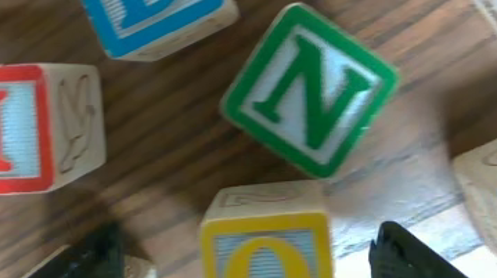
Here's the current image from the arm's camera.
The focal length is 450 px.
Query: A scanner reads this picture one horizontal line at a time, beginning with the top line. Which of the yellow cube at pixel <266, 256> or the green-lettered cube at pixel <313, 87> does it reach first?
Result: the green-lettered cube
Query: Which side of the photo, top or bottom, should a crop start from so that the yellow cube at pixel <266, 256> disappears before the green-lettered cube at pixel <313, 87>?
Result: bottom
